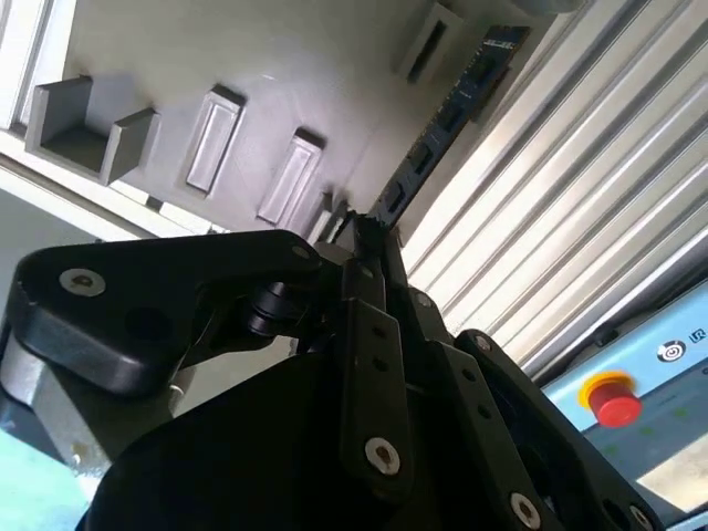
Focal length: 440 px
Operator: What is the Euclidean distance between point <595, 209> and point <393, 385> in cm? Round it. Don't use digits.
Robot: twenty-five centimetres
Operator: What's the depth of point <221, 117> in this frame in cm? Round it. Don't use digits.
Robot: twenty-three centimetres
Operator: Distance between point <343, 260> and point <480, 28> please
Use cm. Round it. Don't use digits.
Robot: sixteen centimetres
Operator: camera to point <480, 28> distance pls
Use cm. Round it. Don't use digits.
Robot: twenty-one centimetres
